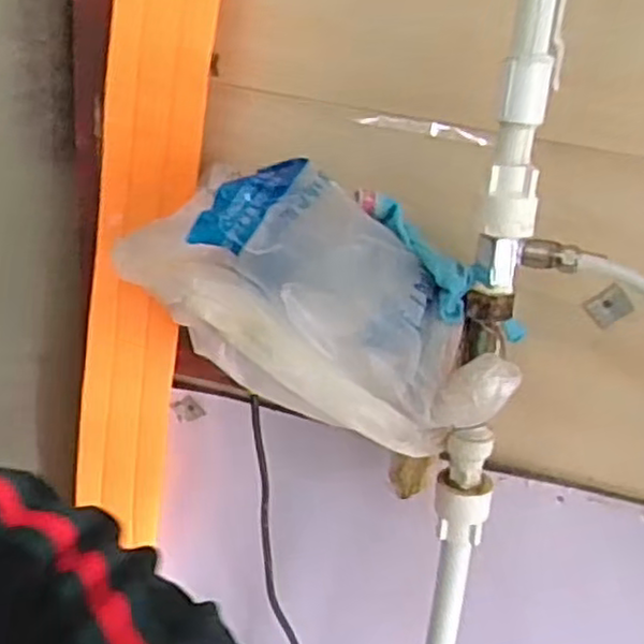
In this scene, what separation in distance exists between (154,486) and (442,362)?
0.293 m

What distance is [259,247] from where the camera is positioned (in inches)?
17.93

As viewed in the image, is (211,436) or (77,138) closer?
(77,138)

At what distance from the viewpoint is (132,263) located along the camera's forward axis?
497mm

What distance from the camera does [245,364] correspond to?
467 mm

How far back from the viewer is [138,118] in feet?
1.739

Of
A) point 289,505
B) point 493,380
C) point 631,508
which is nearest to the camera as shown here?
point 493,380

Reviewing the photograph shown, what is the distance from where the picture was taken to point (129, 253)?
19.62 inches

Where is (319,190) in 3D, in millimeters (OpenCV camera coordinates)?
(-2, -80, 469)

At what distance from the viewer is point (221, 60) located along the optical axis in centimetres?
55.1

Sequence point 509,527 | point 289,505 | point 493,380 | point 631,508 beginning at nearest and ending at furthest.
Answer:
point 493,380
point 631,508
point 509,527
point 289,505

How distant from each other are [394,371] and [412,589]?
10.90 inches

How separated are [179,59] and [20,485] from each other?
30.5cm

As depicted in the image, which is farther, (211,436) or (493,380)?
(211,436)

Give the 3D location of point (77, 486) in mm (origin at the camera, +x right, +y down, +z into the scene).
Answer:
(-197, 133, 624)

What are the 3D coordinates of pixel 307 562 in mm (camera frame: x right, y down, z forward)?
(-14, 226, 725)

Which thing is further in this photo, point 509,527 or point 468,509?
point 509,527

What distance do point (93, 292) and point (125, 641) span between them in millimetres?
341

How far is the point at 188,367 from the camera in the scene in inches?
24.13

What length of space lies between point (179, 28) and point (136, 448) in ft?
1.064

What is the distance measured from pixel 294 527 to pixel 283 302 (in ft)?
1.109

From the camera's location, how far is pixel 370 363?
0.471 metres

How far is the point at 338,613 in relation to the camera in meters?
0.721
